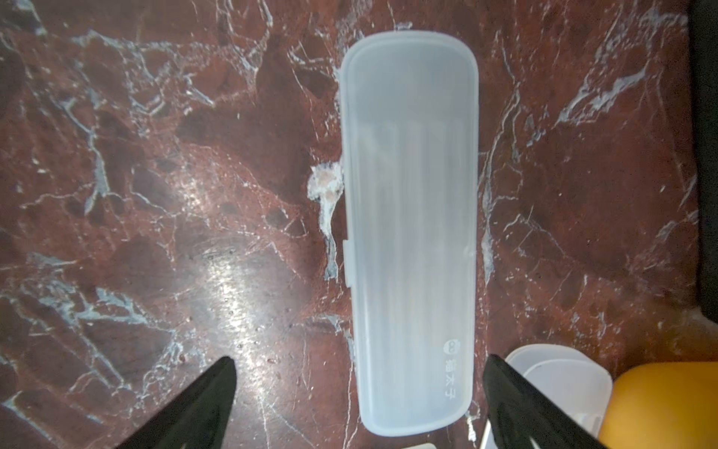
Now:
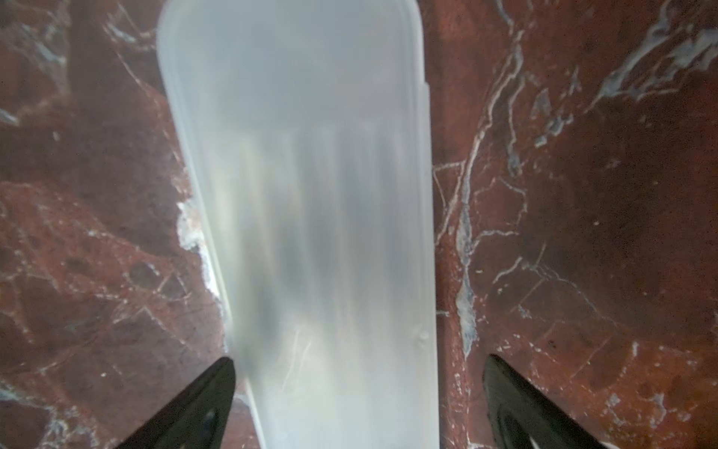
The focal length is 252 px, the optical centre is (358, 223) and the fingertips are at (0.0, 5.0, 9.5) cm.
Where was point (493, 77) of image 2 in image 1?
[504, 105]
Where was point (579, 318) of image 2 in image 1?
[553, 257]
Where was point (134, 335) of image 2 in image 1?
[259, 264]
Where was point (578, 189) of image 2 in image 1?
[550, 173]
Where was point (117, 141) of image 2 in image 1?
[278, 123]
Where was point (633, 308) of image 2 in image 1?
[582, 251]
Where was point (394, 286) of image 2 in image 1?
[451, 227]
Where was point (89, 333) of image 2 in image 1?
[224, 262]
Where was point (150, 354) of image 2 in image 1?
[268, 281]
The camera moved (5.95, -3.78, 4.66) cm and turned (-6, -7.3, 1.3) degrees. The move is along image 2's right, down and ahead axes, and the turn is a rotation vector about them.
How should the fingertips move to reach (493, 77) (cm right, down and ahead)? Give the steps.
Same point in image 1: (504, 105)
Lens distortion: small
With the camera's turn undone = (504, 105) rotated by (6, 7.3, -1.3) degrees = (558, 54)
Disparity in x = 558 - 493 = 65 px
Pixels from centre = 558 - 358 = 200 px
Depth = (focal length × move right - pixels from centre × move ahead) / disparity = (252 × 5.95 - 200 × 4.66) / 65 = (1499.4 - 932) / 65 = 567.4 / 65 = 8.7 cm
Right of the camera ≈ 4.7 cm
Down from the camera ≈ -4.8 cm
Offset = (right, down, depth) - fingertips = (4.7, -4.8, 8.7) - (0.0, 5.0, 9.5) = (4.7, -9.8, -0.8) cm
Between the fingers? no
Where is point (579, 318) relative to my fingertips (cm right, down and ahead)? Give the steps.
Same point in image 1: (553, 257)
Lens distortion: small
With the camera's turn undone = (553, 257) rotated by (6, 7.3, -1.3) degrees = (609, 228)
Disparity in y = 228 - 318 = -90 px
Pixels from centre = 228 - 223 = 5 px
Depth = (focal length × move down - pixels from centre × move ahead) / disparity = (252 × (-3.78) - 5 × 4.66) / (-90) = (-952.56 - 23.3) / (-90) = -975.86 / (-90) = 10.8 cm
Right of the camera ≈ 9.5 cm
Down from the camera ≈ 3.8 cm
Offset = (right, down, depth) - fingertips = (9.5, 3.8, 10.8) - (0.0, 5.0, 9.5) = (9.5, -1.2, 1.3) cm
Between the fingers? no
